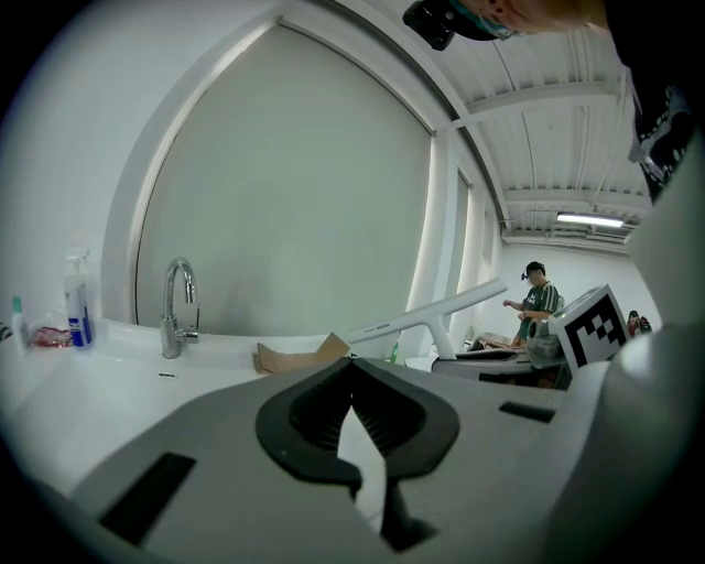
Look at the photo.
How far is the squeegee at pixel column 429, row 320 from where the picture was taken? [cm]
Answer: 20.3 cm or so.
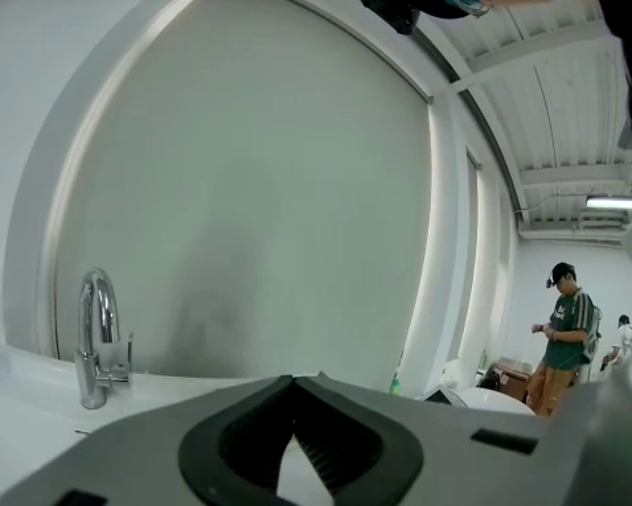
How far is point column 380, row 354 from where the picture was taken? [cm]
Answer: 95.3 cm or so.
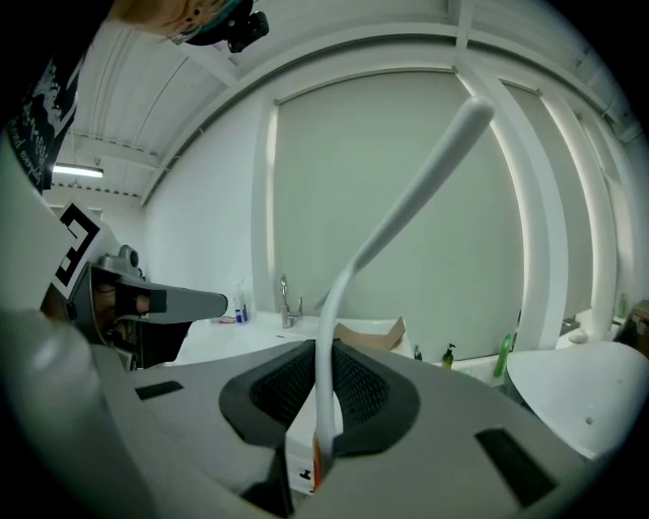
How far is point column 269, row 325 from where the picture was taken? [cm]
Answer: 68.9 cm or so.
